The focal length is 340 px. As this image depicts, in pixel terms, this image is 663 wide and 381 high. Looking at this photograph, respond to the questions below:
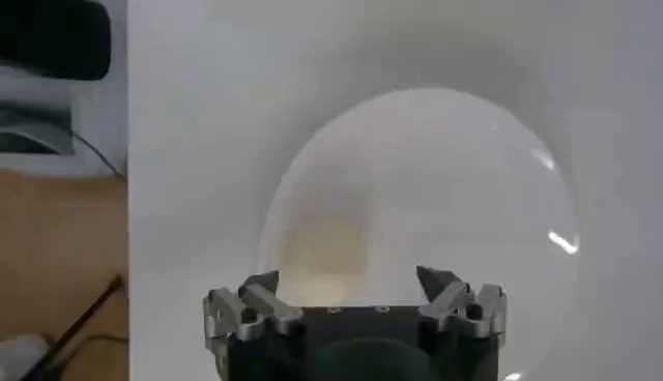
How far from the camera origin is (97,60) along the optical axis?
2.353 ft

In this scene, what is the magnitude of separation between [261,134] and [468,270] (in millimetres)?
242

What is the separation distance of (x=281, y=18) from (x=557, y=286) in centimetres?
37.5

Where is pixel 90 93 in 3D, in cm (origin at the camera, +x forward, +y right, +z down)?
(73.2, -53.4, -22.3)

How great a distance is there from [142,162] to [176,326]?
6.05 inches

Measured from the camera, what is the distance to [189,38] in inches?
11.90

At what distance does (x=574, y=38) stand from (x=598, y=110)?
7.9 centimetres

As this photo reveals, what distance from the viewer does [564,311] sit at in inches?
13.15

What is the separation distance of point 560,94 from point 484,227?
0.530 feet

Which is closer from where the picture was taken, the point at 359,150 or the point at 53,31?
the point at 359,150

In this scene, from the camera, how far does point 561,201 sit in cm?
32.6

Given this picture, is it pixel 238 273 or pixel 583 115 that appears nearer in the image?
pixel 238 273

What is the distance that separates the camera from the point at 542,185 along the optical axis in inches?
12.82

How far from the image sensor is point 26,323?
1.00 m

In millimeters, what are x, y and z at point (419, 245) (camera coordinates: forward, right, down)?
(329, 83, 49)

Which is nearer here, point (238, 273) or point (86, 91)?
point (238, 273)

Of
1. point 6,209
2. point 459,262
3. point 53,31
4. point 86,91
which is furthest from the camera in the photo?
point 6,209

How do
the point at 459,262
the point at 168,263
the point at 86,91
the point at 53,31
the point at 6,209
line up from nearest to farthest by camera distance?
the point at 168,263 < the point at 459,262 < the point at 53,31 < the point at 86,91 < the point at 6,209

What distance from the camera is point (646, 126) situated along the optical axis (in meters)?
0.36

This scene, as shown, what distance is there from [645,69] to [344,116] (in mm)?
336

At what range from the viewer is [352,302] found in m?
0.32

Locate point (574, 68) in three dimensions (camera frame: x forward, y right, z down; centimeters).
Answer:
(34.7, 25.0, -13.2)

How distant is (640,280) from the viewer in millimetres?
370
